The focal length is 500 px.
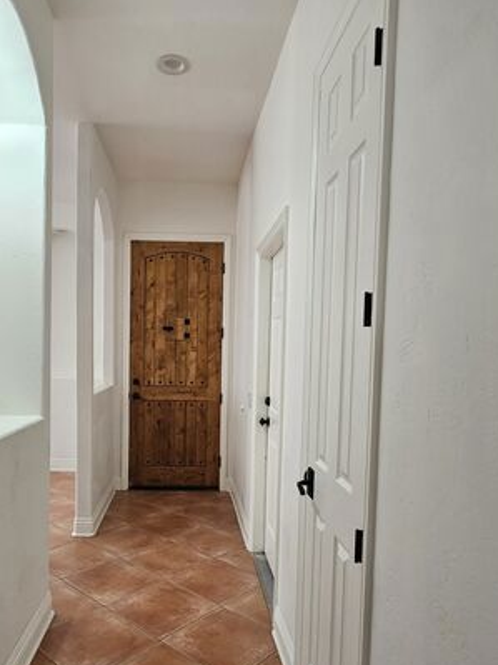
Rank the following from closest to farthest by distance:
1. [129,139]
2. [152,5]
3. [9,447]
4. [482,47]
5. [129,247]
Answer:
1. [482,47]
2. [9,447]
3. [152,5]
4. [129,139]
5. [129,247]

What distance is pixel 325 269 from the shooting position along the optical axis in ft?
5.77

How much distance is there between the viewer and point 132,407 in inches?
189

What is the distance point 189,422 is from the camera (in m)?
4.89

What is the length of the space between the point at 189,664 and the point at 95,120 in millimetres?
3482

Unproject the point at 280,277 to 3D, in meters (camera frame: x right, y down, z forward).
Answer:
(0.16, -0.30, 3.01)

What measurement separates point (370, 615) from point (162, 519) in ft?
9.84

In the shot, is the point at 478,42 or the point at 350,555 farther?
the point at 350,555

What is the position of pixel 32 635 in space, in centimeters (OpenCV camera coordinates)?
(-96, 135, 201)

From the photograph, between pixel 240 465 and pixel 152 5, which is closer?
pixel 152 5

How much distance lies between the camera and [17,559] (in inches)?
74.5

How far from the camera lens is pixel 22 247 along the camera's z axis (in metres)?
2.24

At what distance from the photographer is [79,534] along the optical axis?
11.2 ft

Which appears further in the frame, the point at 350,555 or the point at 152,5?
the point at 152,5

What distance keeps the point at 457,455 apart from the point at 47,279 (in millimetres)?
2026

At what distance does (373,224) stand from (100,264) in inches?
144

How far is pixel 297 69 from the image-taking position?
241 centimetres

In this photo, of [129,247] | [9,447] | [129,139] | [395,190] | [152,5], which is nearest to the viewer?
[395,190]

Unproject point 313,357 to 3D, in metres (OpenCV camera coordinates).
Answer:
(0.22, 0.10, 1.80)

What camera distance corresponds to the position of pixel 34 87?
2.22 meters

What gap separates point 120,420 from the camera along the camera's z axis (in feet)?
15.6

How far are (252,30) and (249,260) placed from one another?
1658 mm

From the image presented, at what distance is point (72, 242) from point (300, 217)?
4.38m
